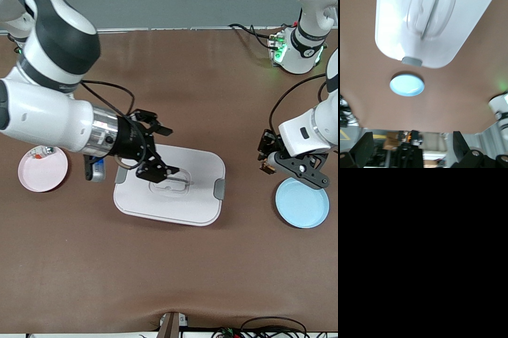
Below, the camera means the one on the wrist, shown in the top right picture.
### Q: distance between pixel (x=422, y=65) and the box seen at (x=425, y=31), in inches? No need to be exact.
5 in

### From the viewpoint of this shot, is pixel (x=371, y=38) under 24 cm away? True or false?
false

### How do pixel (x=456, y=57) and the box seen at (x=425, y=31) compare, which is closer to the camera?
the box seen at (x=425, y=31)

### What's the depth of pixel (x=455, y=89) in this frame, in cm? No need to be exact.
80 cm

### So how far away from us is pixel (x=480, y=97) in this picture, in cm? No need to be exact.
87 cm

